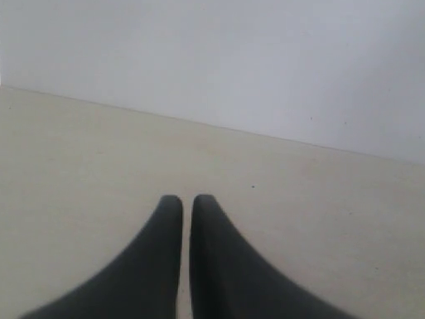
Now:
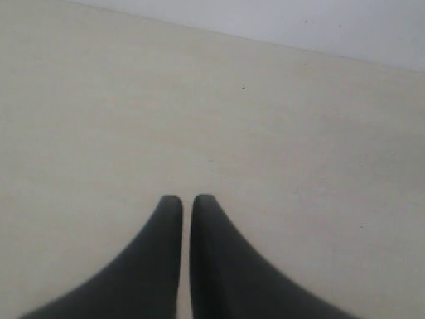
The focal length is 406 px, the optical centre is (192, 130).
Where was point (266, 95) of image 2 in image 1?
[279, 198]
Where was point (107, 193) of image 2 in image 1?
hidden
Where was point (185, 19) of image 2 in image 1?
[199, 119]
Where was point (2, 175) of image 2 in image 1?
[15, 291]
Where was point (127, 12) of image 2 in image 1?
[144, 112]
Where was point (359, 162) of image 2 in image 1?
[380, 274]
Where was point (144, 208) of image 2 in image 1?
out of view
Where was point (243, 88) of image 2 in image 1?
[256, 190]
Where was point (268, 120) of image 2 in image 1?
[283, 225]
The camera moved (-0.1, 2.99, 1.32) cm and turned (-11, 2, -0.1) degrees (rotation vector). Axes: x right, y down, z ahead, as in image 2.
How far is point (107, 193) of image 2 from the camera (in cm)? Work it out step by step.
In image 1: hidden, so can't triangulate
Depth ~ 35.6 cm
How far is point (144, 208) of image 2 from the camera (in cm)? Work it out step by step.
In image 1: out of view, so can't triangulate
Depth ~ 34.7 cm
